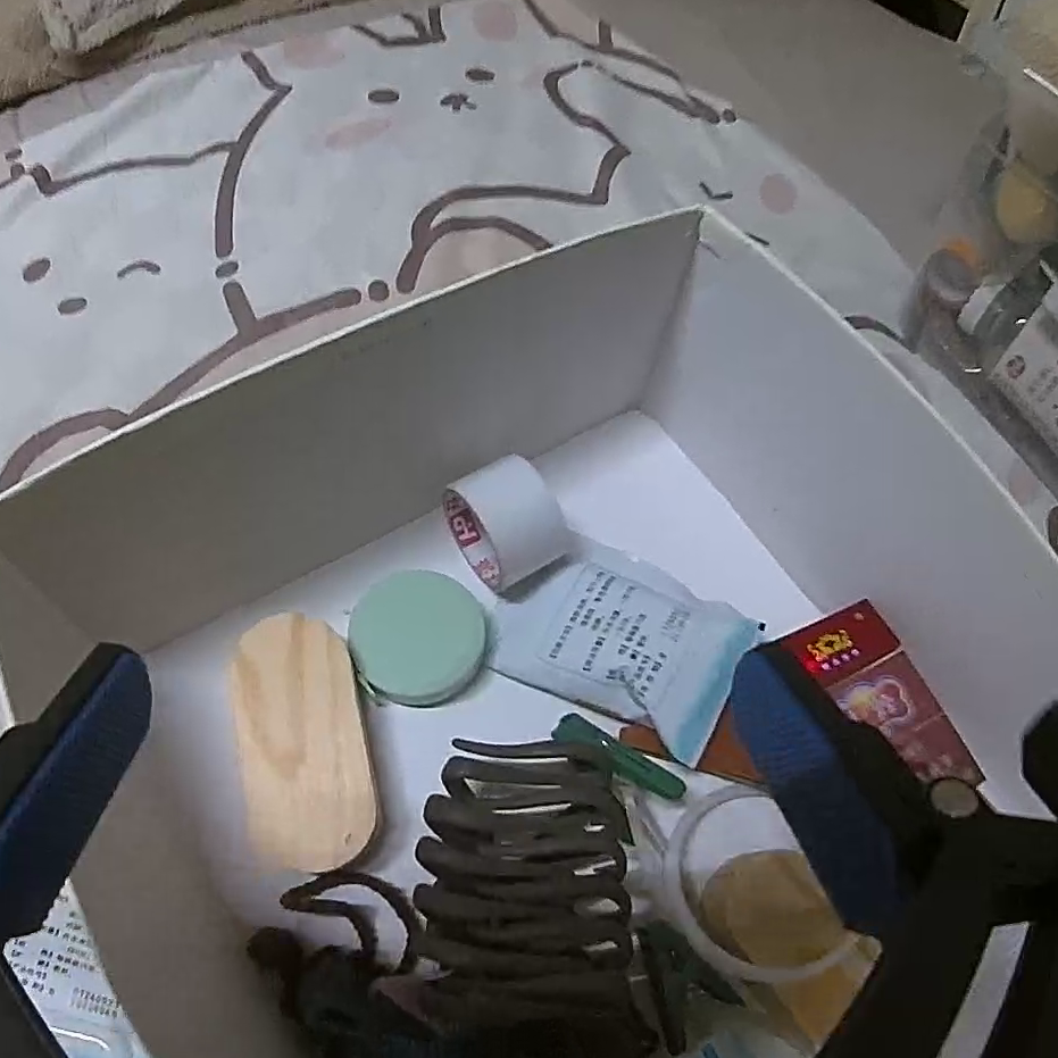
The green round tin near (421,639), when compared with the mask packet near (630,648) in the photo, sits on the left.
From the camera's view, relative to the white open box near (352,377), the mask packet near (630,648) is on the right.
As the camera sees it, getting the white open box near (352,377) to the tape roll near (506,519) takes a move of 0.05m to the right, 0.04m down and 0.04m forward.
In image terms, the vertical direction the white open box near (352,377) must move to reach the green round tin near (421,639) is down.
